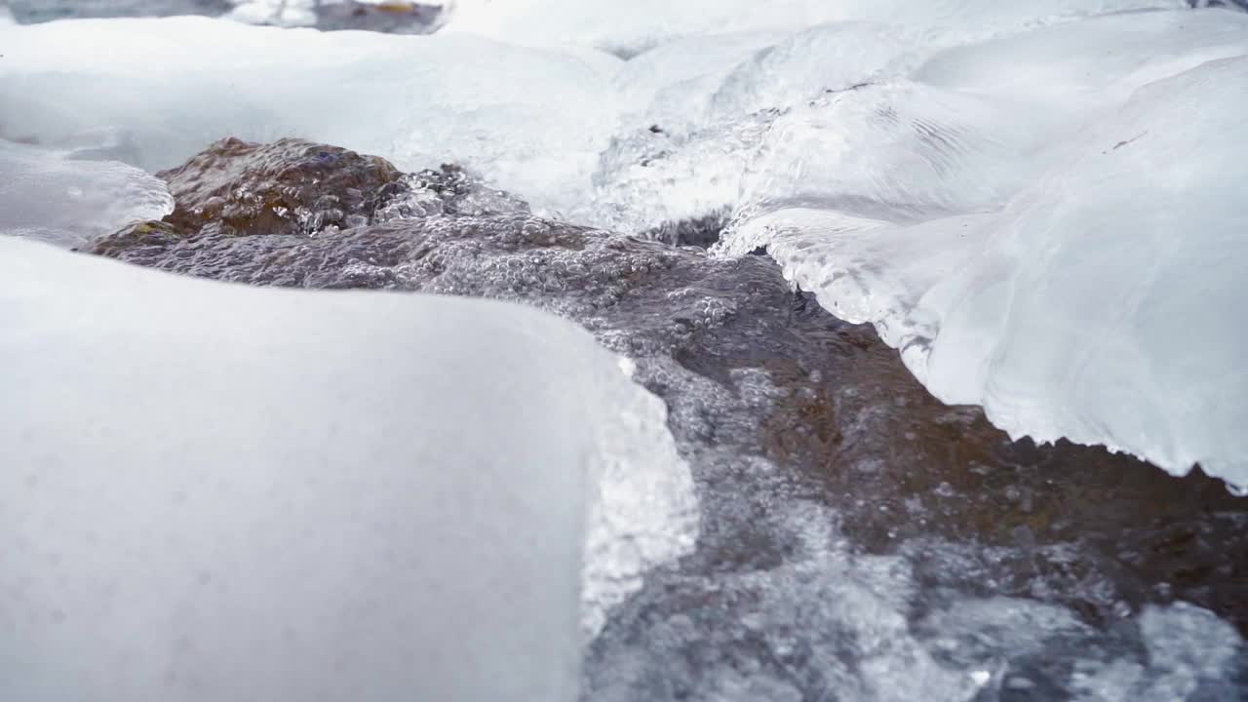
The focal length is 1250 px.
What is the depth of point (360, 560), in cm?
83.7
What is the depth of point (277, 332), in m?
0.92
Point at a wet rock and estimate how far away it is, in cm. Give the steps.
Location: (276, 189)
Opposite edges: (172, 191), (398, 183)
Span in pixels = sqrt((398 - 172)^2 + (191 - 183)^2) = 226 px
True span ≈ 28.0 cm
Depth = focal length * true span / span in pixels = 1250 * 28.0 / 226 = 154.9 cm
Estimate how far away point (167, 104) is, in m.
1.96
